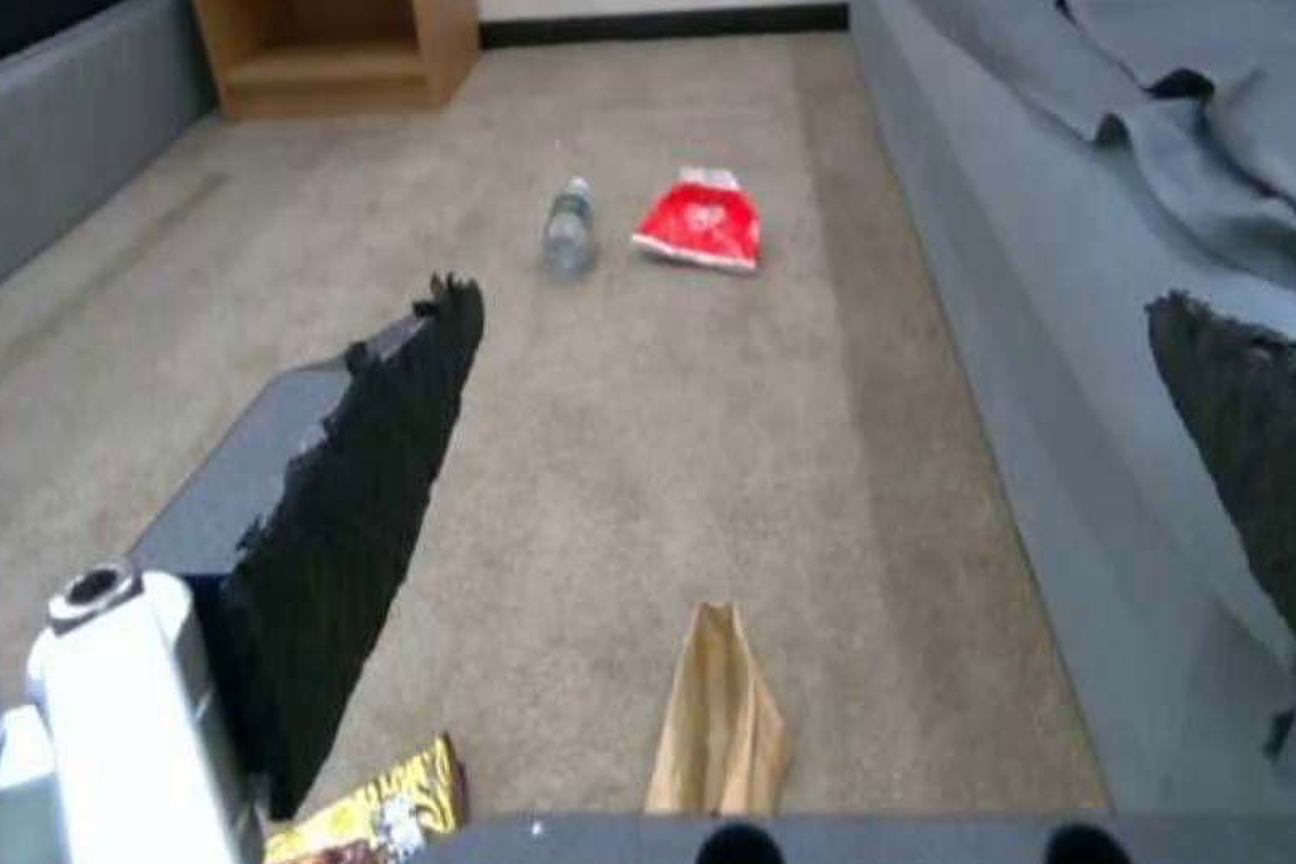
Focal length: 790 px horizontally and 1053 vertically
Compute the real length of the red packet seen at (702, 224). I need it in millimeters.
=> Probably 144 millimeters.
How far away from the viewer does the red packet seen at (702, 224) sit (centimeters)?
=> Close to 101.7 centimeters.
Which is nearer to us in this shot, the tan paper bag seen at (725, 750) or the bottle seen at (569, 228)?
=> Should be the tan paper bag.
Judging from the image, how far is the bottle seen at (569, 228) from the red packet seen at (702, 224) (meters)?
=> Close to 0.169 meters.
